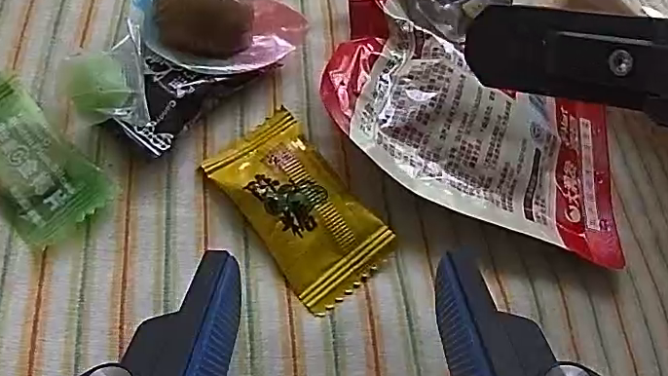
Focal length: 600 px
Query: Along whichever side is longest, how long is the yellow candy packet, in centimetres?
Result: 4.6 cm
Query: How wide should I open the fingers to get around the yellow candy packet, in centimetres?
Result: 2.3 cm
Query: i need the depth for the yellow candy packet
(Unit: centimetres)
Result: 13.5 cm
